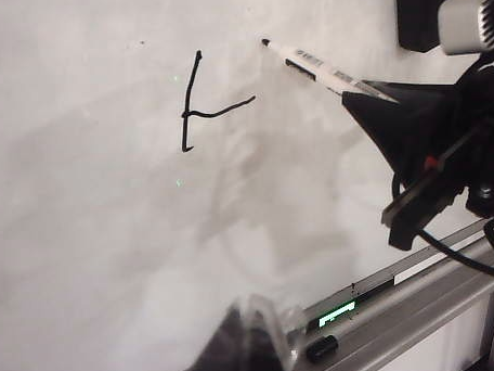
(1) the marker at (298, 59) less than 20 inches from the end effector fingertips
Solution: yes
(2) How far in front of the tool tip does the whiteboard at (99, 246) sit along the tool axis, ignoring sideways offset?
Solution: 190 millimeters
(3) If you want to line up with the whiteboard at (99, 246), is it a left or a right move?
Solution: left
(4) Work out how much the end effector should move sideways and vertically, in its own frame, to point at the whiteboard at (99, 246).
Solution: left 123 millimeters, down 154 millimeters
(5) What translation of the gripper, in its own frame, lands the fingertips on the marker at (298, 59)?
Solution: right 13 millimeters, down 47 millimeters, forward 266 millimeters
